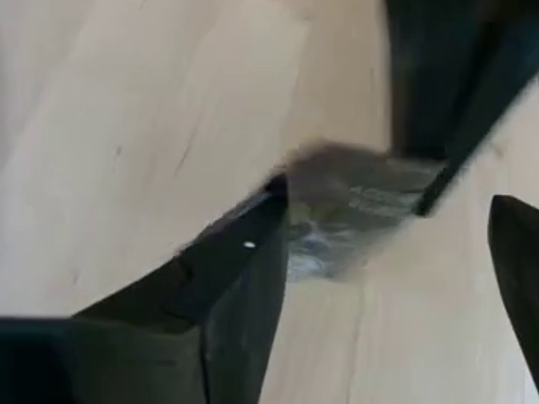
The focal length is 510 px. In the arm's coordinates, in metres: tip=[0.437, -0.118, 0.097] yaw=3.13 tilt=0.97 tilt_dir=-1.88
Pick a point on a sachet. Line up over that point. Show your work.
Sachet: at (348, 211)
Going straight down, the gripper lands at: (337, 247)
Gap right in the picture ≈ 0.000 m
Gap up in the picture ≈ 0.006 m
Picture right, in the arm's axes = (cos(yaw), sin(yaw)) = (cos(3.13), sin(3.13)) = (-1.000, 0.012)
Picture up, in the arm's axes = (-sin(yaw), cos(yaw)) = (-0.012, -1.000)
Move = gap right · picture right + gap up · picture up = 0.000 · (-1.000, 0.012) + 0.006 · (-0.012, -1.000) = (0.000, -0.006) m
New position = tip + move = (0.437, -0.118) + (0.000, -0.006) = (0.437, -0.124) m
Length of the move = √(0.000² + (-0.006)²) = 0.006 m
Lined up already (within 0.02 m)? 0.006 < 0.02, so yes
